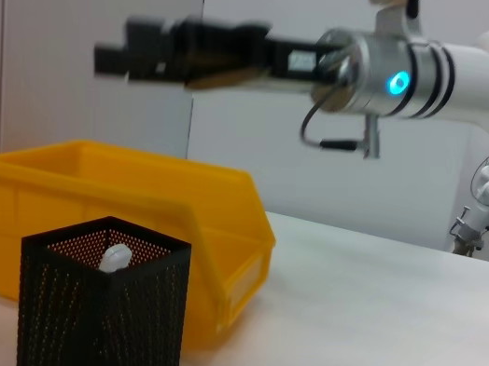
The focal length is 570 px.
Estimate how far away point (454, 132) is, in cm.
77.8
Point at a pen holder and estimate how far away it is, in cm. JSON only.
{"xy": [106, 332], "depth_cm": 30.0}
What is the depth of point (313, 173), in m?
0.840
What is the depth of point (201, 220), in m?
0.535
